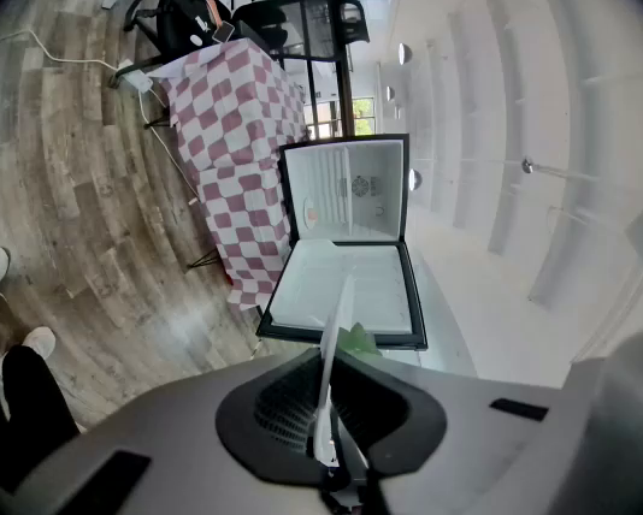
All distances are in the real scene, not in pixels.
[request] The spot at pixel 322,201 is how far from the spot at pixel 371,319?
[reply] Roughly 63.3 cm
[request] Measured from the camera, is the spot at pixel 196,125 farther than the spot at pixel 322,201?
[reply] No
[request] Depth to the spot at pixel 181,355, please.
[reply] Roughly 89.6 cm
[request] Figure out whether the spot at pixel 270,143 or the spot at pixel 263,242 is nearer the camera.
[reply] The spot at pixel 270,143
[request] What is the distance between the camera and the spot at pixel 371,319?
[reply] Roughly 45.2 cm
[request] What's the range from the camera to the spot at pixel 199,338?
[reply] Roughly 106.0 cm
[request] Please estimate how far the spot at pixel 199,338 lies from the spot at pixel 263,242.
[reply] Roughly 94.5 cm
